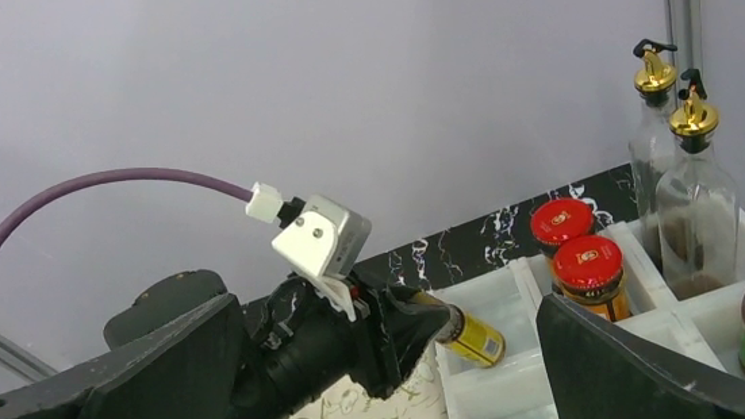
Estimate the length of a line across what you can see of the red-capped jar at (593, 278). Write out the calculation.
Real size ≈ 6.0 cm
Opposite edges: (559, 283), (623, 275)
Size in pixels = √((623 - 559)² + (283 - 275)²) = 64 px
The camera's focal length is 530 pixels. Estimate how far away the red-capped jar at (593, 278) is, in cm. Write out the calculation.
Distance = focal length × real size / size in pixels = 530 × 6.0 / 64 = 49.7 cm
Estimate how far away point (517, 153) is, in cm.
77.7
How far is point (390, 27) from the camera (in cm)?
64.4
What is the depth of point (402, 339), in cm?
39.2
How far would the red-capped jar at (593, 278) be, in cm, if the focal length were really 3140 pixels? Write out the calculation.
Distance = focal length × real size / size in pixels = 3140 × 6.0 / 64 = 294.4 cm
